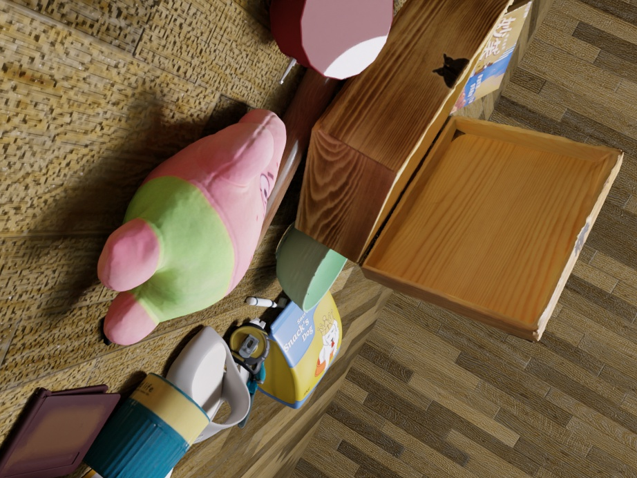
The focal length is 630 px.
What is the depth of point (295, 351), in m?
1.02
